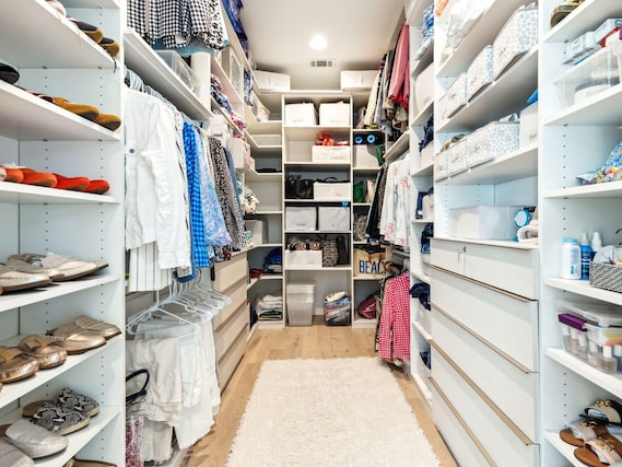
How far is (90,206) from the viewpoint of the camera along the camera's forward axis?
1.14 meters

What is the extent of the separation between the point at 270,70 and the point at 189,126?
7.58 ft

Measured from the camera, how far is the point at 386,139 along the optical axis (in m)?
3.12

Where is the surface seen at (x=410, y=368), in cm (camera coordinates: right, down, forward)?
(68, 92, 225)

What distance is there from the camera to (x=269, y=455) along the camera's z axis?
1522mm

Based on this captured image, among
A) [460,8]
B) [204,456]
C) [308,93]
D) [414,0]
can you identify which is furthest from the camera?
[308,93]

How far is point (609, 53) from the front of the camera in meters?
0.73

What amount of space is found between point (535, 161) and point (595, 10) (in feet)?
1.48

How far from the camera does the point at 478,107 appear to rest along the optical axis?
1.39 m

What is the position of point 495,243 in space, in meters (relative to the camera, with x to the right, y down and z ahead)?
(0.63, 0.03, 1.11)

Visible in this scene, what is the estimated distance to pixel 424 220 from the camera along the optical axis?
6.49ft

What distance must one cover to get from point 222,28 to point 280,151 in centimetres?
187

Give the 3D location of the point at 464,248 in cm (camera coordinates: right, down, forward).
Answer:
(64, 6, 136)

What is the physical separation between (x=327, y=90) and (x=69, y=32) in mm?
2902

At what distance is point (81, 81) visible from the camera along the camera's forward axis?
112 centimetres

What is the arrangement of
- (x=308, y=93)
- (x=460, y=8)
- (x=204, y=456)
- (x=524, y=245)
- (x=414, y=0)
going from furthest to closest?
1. (x=308, y=93)
2. (x=414, y=0)
3. (x=204, y=456)
4. (x=460, y=8)
5. (x=524, y=245)

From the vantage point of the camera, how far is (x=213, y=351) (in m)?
1.56

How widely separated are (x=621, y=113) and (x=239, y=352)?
2511 mm

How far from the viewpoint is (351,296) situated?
11.2 ft

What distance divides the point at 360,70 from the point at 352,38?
0.52 meters

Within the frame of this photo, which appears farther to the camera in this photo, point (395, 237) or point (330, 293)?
point (330, 293)

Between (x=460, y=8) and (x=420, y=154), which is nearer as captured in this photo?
(x=460, y=8)
